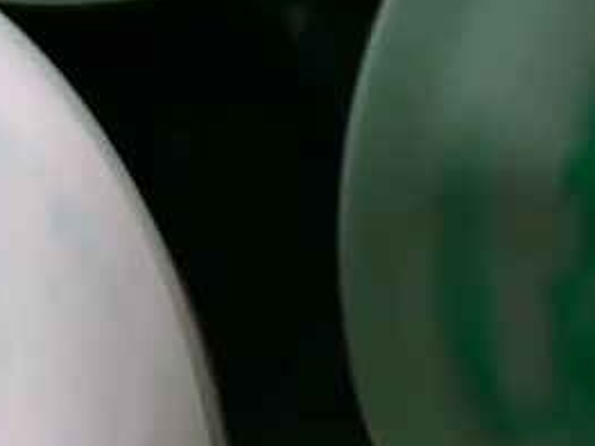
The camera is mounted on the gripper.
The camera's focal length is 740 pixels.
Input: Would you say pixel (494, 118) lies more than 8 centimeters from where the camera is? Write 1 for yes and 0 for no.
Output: 1
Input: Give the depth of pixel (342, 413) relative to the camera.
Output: 12.5 centimeters
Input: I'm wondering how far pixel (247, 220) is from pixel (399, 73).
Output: 3.7 centimeters
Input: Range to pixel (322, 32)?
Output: 13.3 centimeters
